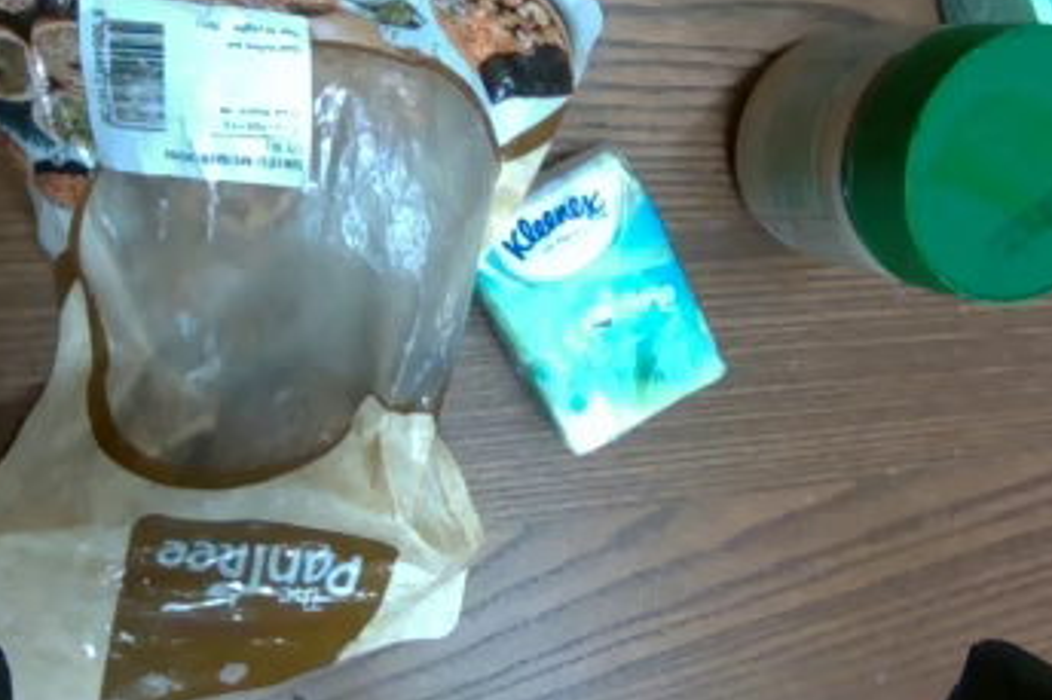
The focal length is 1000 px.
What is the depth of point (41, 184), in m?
0.234
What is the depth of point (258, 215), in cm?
23.5
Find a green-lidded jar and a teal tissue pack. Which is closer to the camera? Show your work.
Green-lidded jar: at (937, 145), depth ~ 22.7 cm
Teal tissue pack: at (582, 285), depth ~ 27.5 cm
Compare the depths: 22.7 < 27.5
Answer: green-lidded jar
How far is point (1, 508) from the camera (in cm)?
25.1
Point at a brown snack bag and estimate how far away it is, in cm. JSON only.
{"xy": [276, 102], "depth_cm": 22.0}
